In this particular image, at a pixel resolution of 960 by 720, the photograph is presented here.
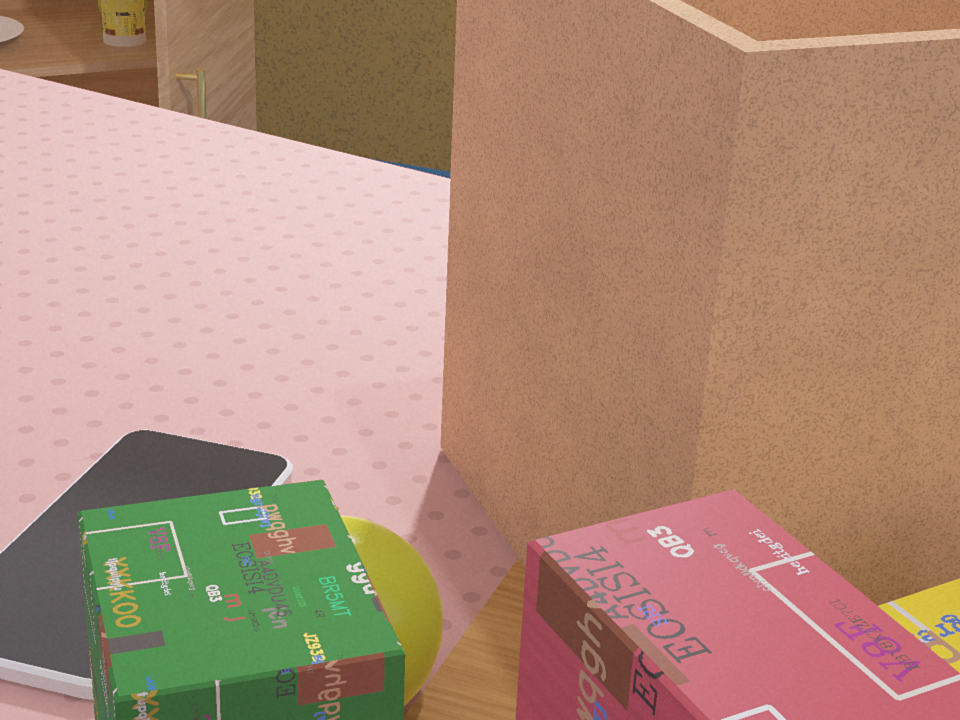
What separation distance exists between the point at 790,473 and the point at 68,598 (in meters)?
0.246

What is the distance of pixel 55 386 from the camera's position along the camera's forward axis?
2.233ft

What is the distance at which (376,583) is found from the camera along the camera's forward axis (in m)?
0.459

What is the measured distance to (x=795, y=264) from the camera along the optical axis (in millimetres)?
416

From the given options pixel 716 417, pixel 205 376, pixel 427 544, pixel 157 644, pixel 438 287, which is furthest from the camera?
pixel 438 287

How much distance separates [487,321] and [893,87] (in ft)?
0.685

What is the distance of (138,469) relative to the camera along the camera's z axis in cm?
60.6

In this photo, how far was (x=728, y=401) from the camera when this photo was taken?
16.85 inches

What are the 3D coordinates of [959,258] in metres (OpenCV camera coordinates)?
(0.133, -0.028, 0.435)

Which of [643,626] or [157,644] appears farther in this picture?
[157,644]

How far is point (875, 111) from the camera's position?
15.88 inches

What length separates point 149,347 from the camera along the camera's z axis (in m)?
0.718

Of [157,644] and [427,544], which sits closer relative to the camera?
[157,644]

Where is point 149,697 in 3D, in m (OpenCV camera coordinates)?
(-0.065, 0.066, 0.308)

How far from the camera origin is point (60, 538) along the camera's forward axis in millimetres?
561

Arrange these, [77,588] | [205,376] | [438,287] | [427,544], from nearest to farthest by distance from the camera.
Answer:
[77,588] → [427,544] → [205,376] → [438,287]

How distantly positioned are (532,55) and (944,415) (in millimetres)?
171

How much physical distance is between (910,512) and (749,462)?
0.213 feet

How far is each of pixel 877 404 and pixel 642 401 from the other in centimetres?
6.7

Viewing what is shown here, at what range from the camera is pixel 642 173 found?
44.2 cm

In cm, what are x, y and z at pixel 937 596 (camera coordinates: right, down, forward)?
(12.6, 6.5, 43.2)

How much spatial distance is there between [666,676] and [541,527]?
13.66 inches
